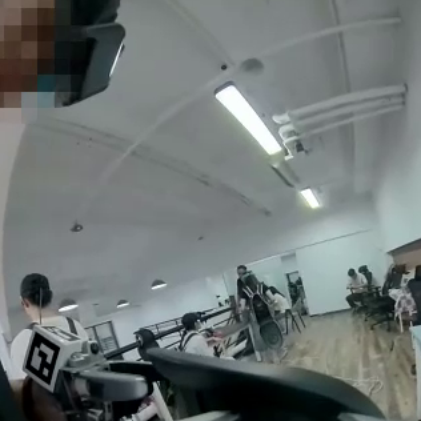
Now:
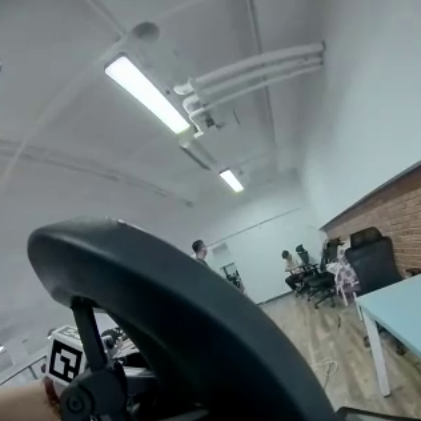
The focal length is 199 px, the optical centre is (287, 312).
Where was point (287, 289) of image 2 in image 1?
[345, 306]
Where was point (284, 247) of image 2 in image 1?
[351, 264]
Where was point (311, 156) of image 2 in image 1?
[387, 184]
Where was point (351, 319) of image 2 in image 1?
[403, 345]
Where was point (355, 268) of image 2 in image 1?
[415, 298]
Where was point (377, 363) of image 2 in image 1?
[419, 390]
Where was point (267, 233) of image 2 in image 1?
[335, 249]
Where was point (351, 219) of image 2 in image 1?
[419, 249]
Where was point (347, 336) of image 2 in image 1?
[396, 360]
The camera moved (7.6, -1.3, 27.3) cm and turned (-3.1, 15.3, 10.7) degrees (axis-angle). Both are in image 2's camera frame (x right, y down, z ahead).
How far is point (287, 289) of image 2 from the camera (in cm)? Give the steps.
Same point in image 1: (345, 306)
Lens distortion: small
With the camera's turn undone = (345, 306) rotated by (3.1, -15.3, -10.7) degrees = (288, 290)
Shift in x = 288 - 287 = 1 px, too small to triangulate
Depth ~ 560.8 cm
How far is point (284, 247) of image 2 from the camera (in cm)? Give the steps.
Same point in image 1: (351, 264)
Lens distortion: small
With the camera's turn undone = (351, 264) rotated by (3.1, -15.3, -10.7) degrees = (286, 249)
Shift in x = 286 - 284 = 2 px, too small to triangulate
Depth ~ 529.6 cm
